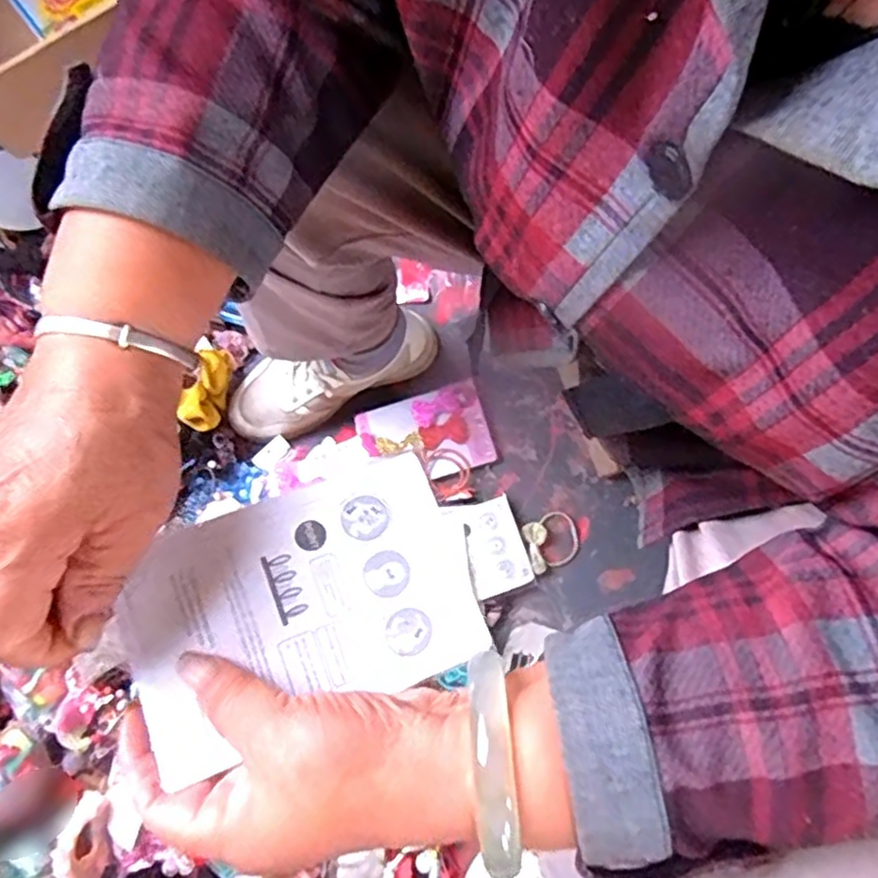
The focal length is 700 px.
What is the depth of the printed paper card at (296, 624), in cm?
29.4
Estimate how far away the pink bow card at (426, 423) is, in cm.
77.0
